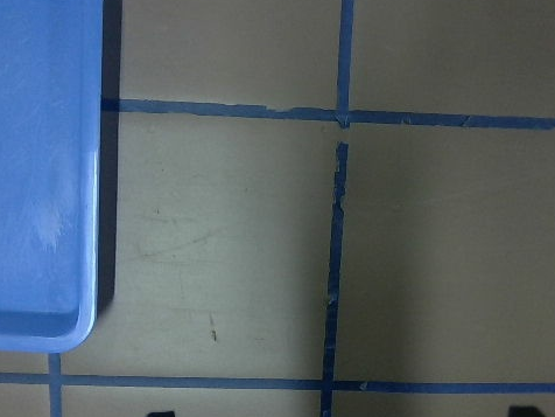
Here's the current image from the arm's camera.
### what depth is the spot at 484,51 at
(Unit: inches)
17.3 in

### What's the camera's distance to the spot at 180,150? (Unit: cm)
45.1 cm

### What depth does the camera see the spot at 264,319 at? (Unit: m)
0.473 m

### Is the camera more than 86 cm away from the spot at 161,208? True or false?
False

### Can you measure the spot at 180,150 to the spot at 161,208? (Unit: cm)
5.2 cm

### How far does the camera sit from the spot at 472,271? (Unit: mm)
468 mm

